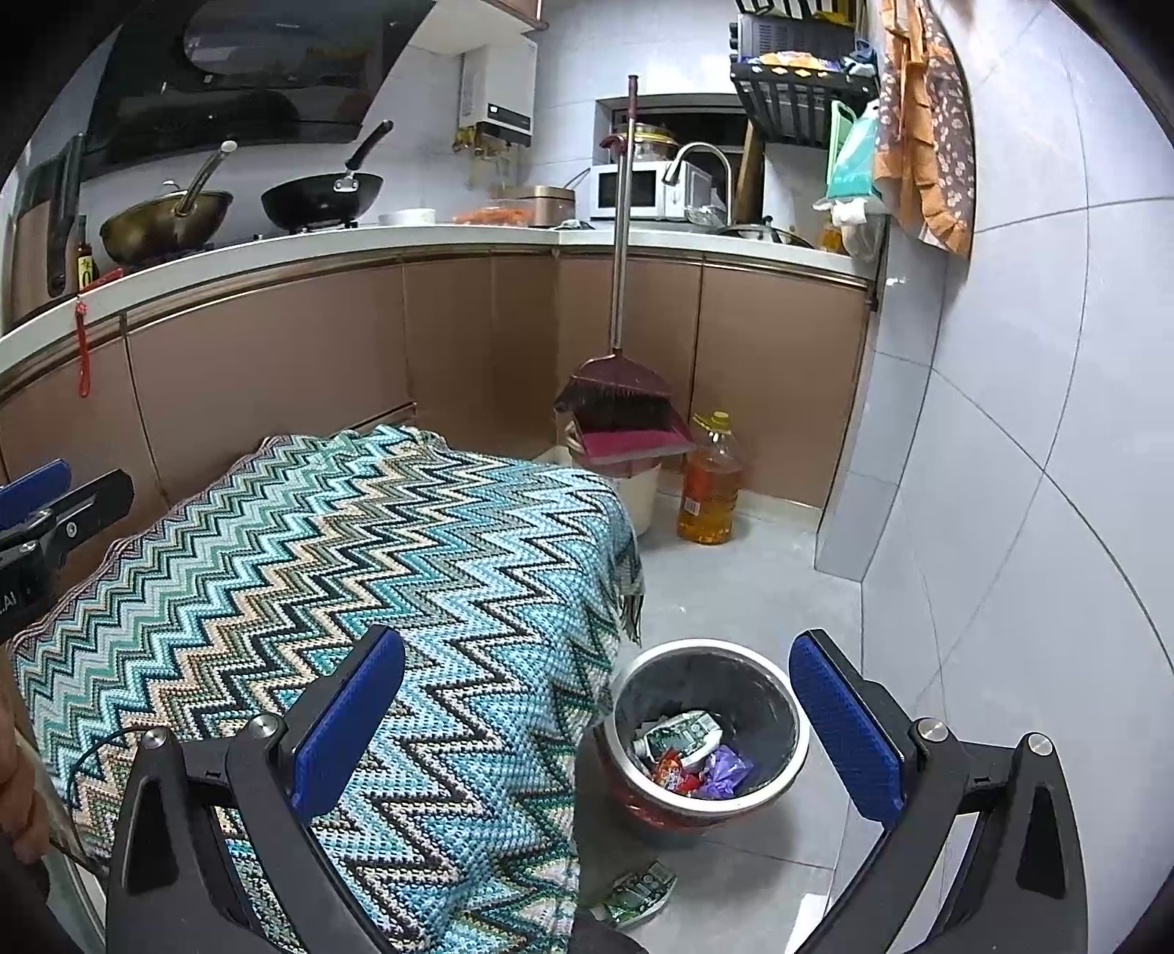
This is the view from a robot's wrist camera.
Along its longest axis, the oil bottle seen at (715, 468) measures 359 millimeters.
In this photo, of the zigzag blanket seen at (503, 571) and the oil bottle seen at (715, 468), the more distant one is the oil bottle.
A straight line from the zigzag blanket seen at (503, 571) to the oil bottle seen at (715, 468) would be 850 millimeters long.
